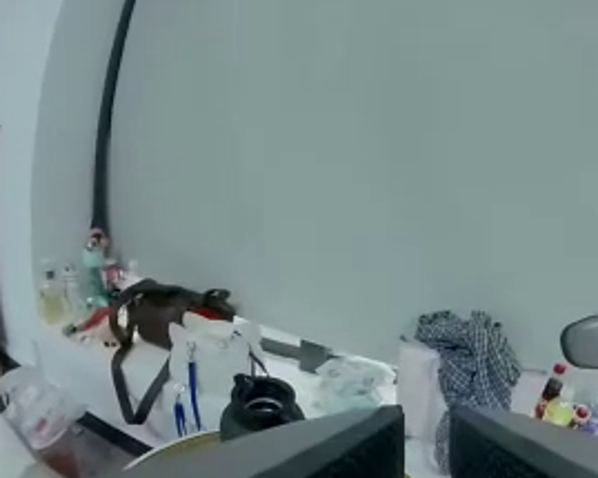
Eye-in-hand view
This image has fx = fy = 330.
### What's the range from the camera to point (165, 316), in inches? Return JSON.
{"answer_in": 41.6}

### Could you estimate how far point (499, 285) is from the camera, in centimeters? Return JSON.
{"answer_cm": 70.3}

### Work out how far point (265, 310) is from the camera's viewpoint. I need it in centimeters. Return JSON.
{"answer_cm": 100.5}

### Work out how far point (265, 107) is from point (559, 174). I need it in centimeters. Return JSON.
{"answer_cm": 77.0}

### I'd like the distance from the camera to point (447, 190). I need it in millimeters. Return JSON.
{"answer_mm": 727}

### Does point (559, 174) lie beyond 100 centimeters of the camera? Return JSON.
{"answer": false}

